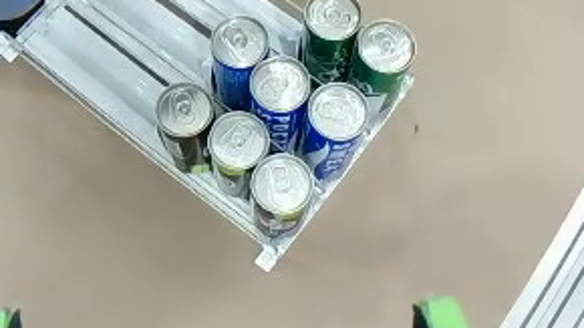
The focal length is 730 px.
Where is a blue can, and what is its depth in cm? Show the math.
Location: (278, 85)
Edges: (252, 104), (307, 104)
Size in the image = 307 - 252 = 55 px
True size ≈ 4.5 cm
Depth = focal length · true size / size in the image = 730 · 4.5 / 55 = 59.7 cm
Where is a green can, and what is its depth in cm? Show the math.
Location: (331, 17)
Edges: (304, 33), (354, 38)
Size in the image = √((354 - 304)² + (38 - 33)²) = 50 px
True size ≈ 4.4 cm
Depth = focal length · true size / size in the image = 730 · 4.4 / 50 = 64.2 cm
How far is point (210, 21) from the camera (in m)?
0.784
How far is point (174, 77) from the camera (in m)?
0.761
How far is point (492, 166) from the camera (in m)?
0.717
